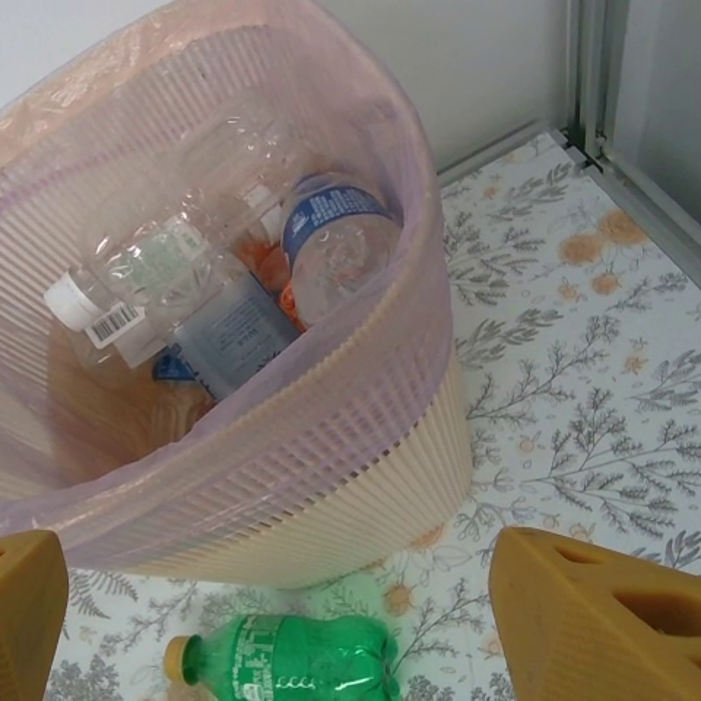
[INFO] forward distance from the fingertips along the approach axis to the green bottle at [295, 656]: 16.8 centimetres
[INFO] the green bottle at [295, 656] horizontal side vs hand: right
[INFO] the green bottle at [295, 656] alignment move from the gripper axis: 1.3 centimetres to the right; 26.0 centimetres down
